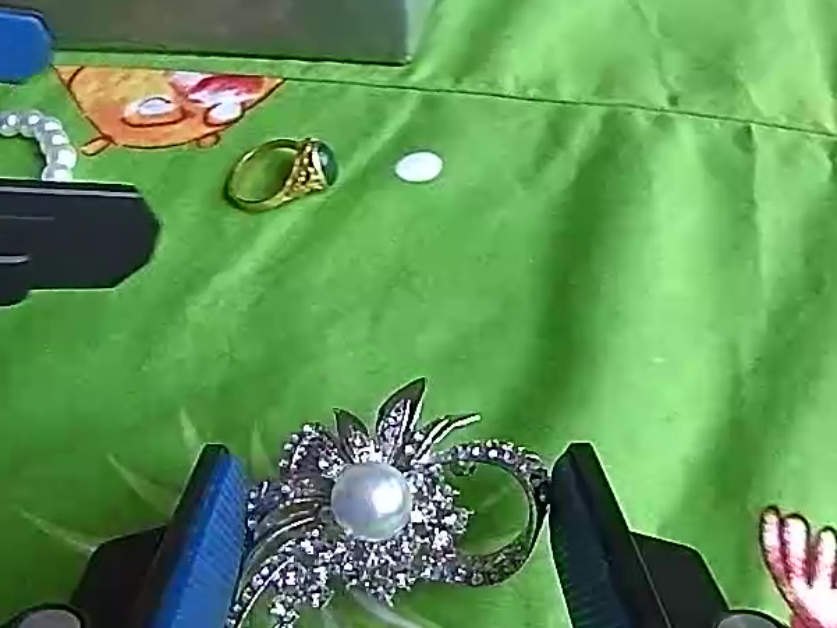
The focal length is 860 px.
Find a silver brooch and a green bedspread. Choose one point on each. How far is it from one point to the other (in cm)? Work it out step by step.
Silver brooch: at (361, 506), depth ≈ 11.6 cm
Green bedspread: at (787, 210), depth ≈ 18.1 cm
Offset across the image ≈ 10.4 cm
Depth offset = 18.1 − 11.6 = 6.5 cm
Distance = √(offset across the image² + depth offset²) = √(10.4² + 6.5²) = 12.3 cm
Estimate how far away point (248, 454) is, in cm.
14.9
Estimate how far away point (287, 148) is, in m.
0.21
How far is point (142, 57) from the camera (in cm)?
24.1
